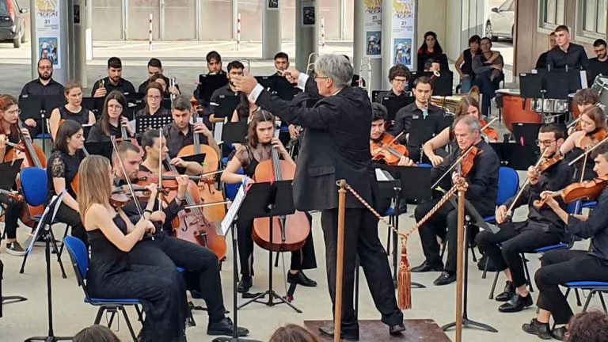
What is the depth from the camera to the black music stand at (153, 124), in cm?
1048.4
